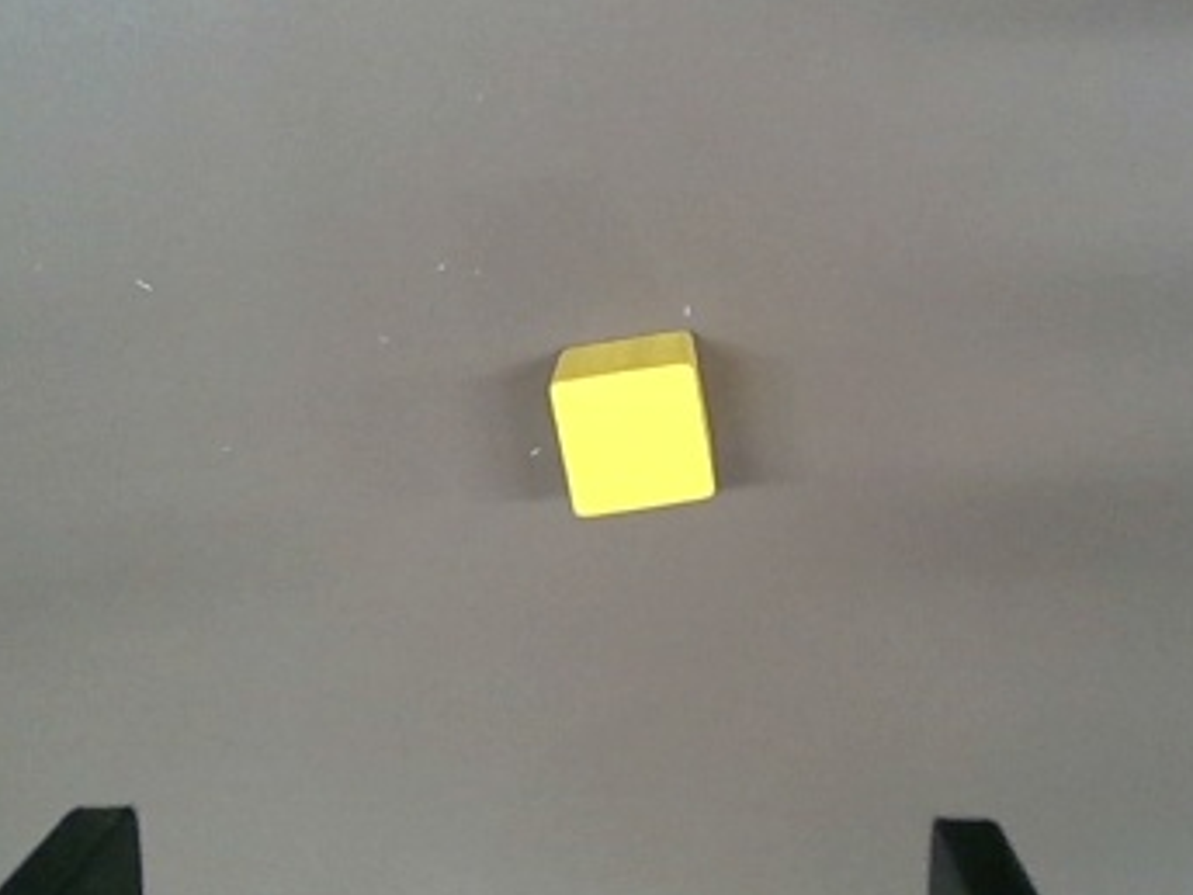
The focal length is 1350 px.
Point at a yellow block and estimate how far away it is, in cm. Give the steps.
Position in the image: (622, 393)
Endpoints: (560, 436), (704, 413)
Size in pixels = sqrt((704 - 560)**2 + (436 - 413)**2) = 146 px
Physical size ~ 4.9 cm
Distance from the camera = focal length * physical size / size in pixels = 1350 * 4.9 / 146 = 45.3 cm
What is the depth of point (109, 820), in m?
0.146
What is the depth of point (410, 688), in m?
0.538
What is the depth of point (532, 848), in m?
0.556
